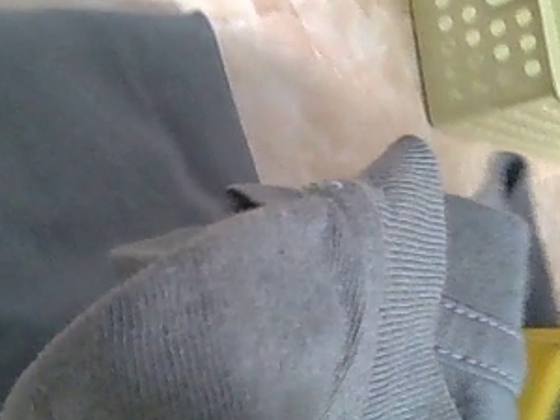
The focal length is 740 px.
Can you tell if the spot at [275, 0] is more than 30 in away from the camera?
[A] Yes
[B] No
[B] No
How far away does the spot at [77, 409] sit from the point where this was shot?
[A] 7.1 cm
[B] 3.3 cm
[A] 7.1 cm
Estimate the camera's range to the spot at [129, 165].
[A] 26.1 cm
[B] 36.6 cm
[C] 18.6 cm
[A] 26.1 cm
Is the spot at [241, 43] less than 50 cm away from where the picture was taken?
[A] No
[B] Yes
[B] Yes
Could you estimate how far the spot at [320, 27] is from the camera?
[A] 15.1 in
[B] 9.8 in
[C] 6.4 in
[A] 15.1 in
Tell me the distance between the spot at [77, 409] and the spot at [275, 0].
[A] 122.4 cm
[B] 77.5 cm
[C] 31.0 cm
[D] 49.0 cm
[C] 31.0 cm
